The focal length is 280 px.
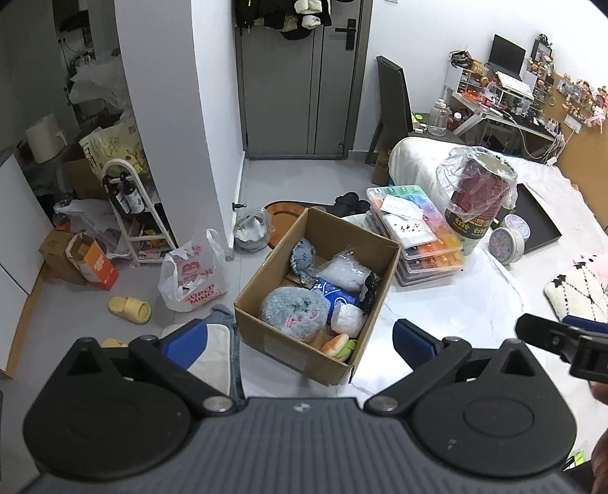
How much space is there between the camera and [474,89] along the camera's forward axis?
4.566ft

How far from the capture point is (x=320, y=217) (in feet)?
1.422

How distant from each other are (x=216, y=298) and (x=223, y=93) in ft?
3.107

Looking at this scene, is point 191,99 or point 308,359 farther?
point 191,99

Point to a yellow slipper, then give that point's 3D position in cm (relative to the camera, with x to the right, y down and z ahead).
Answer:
(130, 309), at (-76.2, 25.1, 108.3)

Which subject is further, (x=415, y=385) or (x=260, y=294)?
(x=260, y=294)

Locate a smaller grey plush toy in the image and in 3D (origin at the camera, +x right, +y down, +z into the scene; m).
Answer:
(303,258), at (0.004, 0.007, 0.440)

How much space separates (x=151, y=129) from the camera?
81.0 cm

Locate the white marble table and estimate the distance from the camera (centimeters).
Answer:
(456, 304), 44.7 centimeters

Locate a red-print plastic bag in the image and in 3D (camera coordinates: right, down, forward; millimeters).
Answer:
[192,276], at (-418, 86, 1034)

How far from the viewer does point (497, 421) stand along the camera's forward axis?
0.044m

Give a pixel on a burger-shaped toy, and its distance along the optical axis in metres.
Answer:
(338, 346), 0.329 metres

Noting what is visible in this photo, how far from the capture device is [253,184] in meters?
1.781

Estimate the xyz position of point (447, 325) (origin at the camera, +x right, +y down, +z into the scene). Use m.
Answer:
(0.247, 0.121, 0.419)

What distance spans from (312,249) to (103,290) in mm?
1290

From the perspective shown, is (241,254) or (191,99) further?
(241,254)

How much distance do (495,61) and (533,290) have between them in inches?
65.76

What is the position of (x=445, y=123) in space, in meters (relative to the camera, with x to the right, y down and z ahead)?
(0.892, -0.800, 1.433)

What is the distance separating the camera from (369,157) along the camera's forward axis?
6.413 feet

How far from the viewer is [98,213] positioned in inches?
43.88

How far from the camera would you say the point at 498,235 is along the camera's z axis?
0.831m

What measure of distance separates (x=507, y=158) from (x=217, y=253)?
1757mm
